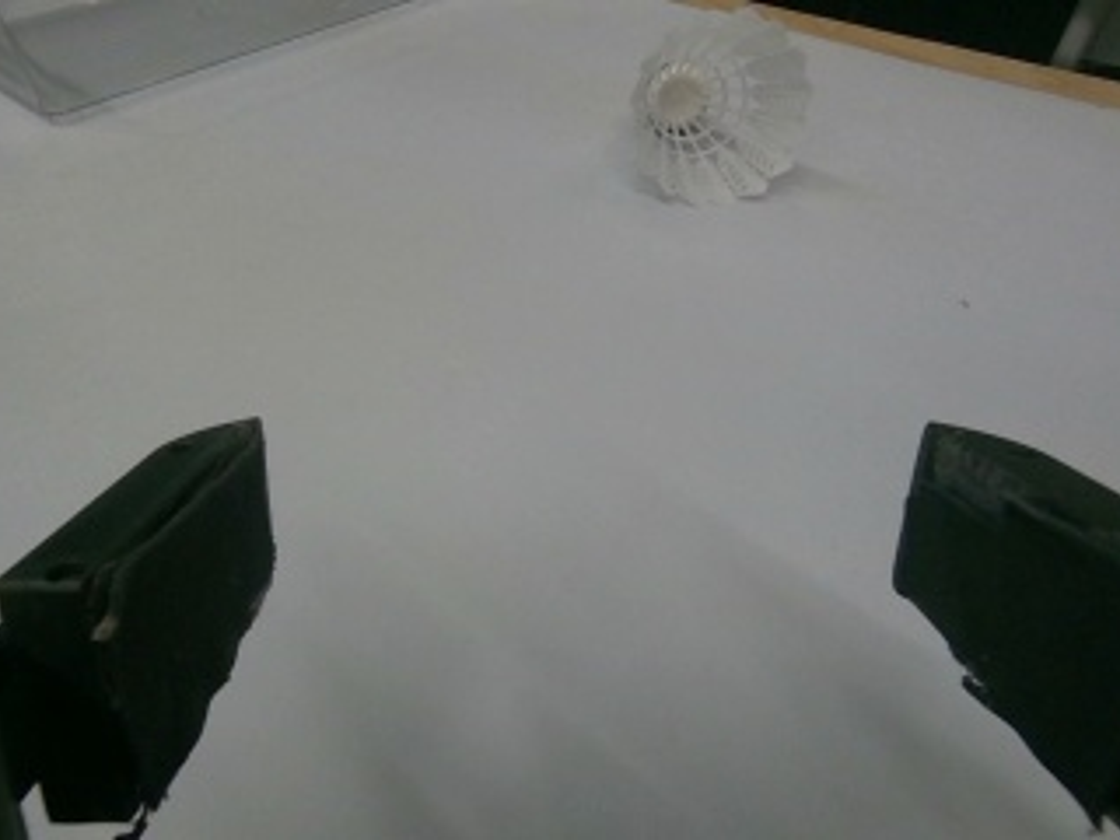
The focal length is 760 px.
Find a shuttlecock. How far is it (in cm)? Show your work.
Location: (719, 106)
Endpoints: (636, 118), (806, 97)
Span in the image = sqrt((806 - 636)^2 + (118 - 97)^2) = 171 px
Actual span ≈ 5.9 cm
Depth = focal length * actual span / span in the image = 760 * 5.9 / 171 = 26.2 cm
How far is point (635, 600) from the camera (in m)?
0.160
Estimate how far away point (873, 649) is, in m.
0.151
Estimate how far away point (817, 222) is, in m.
0.263
